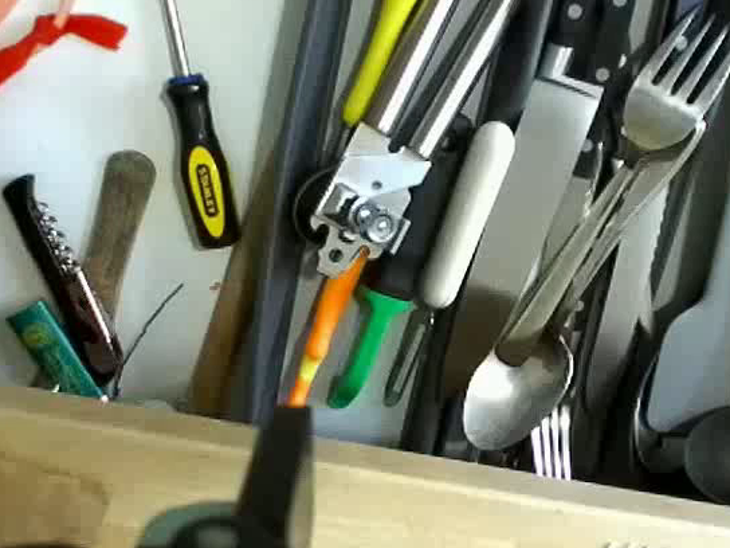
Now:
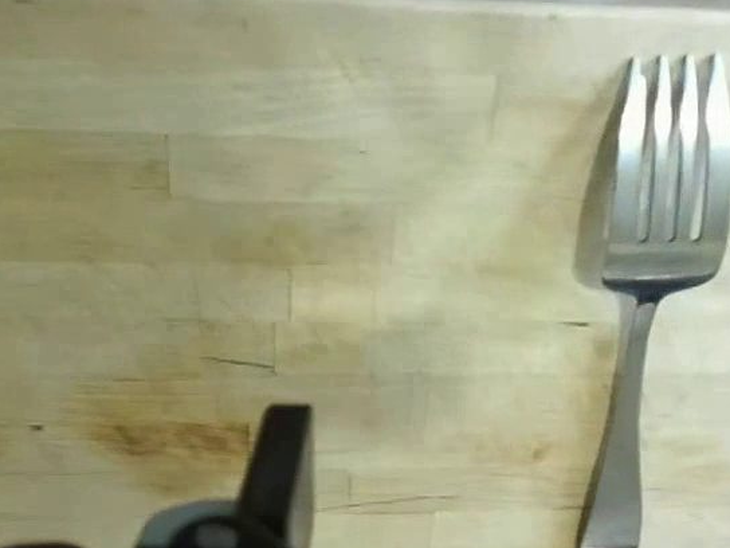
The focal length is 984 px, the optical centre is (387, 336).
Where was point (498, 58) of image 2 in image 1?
[517, 531]
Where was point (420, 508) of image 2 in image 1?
out of view
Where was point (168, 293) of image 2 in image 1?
out of view
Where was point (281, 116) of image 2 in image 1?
out of view
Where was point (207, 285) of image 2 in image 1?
out of view
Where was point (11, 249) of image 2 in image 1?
out of view
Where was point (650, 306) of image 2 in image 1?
out of view
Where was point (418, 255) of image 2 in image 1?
out of view
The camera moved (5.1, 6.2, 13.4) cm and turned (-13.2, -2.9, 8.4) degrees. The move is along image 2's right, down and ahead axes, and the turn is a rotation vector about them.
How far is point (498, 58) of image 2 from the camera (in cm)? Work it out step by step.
In image 1: (517, 531)
Lens distortion: small
With the camera's turn undone = (517, 531) rotated by (13.2, 2.9, -8.4) degrees = (576, 279)
Parallax in y = 279 - 58 = 221 px
Pixels from centre = 279 - 336 = -57 px
Depth = (focal length × move down - pixels from centre × move ahead) / parallax = (984 × 6.2 - (-57) × 13.4) / 221 = (6100.8 - (-763.8)) / 221 = 6864.6 / 221 = 31.1 cm
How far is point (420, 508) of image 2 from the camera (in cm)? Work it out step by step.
In image 1: out of view, so can't triangulate
Depth ≈ 41.0 cm
